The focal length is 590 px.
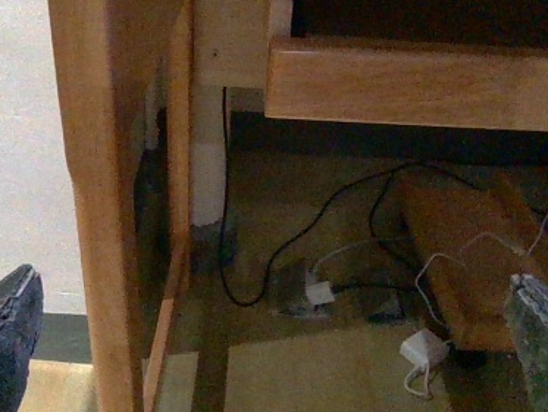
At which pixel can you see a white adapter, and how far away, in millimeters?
(426, 350), 997 millimeters

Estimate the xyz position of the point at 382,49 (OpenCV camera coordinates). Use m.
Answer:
(0.062, -0.090, 0.338)

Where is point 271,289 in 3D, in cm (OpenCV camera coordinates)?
(-0.7, 15.3, 110.5)

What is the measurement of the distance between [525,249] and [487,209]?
0.427ft

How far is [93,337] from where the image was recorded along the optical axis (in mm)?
494

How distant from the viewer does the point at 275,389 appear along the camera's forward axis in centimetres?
93.4

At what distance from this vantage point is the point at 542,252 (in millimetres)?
1123

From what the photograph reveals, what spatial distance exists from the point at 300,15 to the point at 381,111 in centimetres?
7.5

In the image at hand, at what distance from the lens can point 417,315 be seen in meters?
1.085

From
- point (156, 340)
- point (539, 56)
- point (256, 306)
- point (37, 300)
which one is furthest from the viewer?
point (256, 306)

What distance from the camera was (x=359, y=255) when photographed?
1205 millimetres

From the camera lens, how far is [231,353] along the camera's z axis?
977 millimetres

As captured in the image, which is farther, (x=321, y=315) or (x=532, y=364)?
(x=321, y=315)

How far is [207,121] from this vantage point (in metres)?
0.956

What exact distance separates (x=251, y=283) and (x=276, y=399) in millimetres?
247

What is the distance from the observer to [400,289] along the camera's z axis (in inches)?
44.63

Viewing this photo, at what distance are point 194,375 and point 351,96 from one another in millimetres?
697

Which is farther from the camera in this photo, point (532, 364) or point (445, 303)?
point (445, 303)
